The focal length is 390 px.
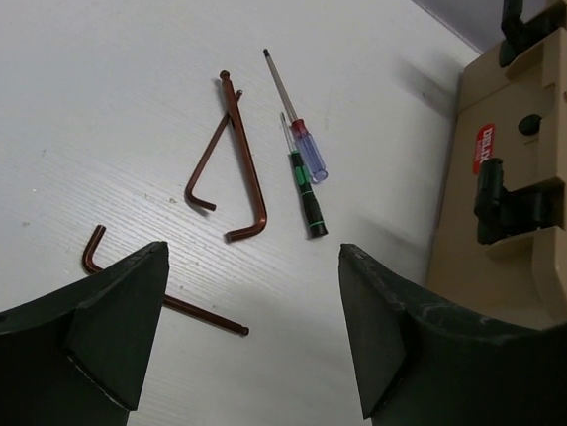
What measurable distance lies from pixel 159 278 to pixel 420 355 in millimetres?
96

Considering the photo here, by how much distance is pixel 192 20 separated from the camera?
16.67 inches

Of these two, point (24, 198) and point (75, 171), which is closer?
point (24, 198)

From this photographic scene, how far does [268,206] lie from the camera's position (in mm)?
405

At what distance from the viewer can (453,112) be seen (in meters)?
0.59

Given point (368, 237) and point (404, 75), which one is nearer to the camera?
point (368, 237)

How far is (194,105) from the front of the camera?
0.40m

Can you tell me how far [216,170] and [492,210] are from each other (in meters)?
0.26

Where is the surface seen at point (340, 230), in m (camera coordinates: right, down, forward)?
(0.064, 0.019, 0.439)

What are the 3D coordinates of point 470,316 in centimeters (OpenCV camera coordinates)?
(3.8, 2.1, 8.0)

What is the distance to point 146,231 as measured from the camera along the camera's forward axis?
342mm

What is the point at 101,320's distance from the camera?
0.295 feet

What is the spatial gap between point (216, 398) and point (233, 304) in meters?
0.08

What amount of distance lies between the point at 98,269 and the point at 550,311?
36.2cm

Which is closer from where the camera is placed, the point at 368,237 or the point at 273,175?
the point at 273,175

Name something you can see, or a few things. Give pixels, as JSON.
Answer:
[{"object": "lone hex key", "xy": [168, 300]}]

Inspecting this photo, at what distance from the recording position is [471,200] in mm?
464

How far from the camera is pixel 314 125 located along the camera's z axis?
1.514 ft
